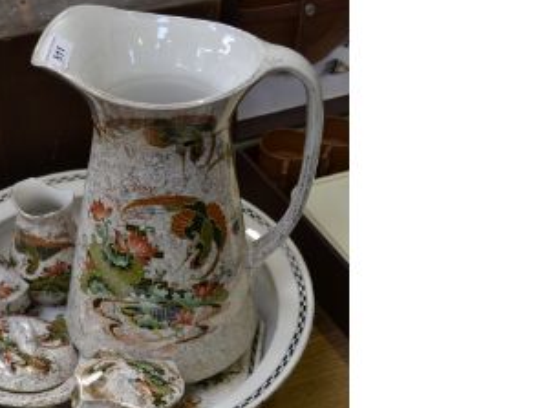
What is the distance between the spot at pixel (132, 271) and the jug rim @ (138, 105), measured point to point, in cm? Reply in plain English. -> About 17 centimetres.
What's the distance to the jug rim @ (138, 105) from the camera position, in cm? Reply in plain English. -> Approximately 123 centimetres.
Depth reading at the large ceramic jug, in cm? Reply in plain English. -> About 128 centimetres from the camera.
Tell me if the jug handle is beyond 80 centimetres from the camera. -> Yep
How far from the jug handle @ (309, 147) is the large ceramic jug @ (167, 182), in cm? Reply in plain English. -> Just about 14 centimetres.
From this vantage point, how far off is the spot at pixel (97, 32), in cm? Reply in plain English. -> Roughly 131 centimetres from the viewpoint.
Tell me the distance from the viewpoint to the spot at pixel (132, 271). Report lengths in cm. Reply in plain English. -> Estimated at 133 centimetres.
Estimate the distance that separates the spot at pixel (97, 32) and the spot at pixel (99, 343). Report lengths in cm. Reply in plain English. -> Estimated: 28 centimetres.
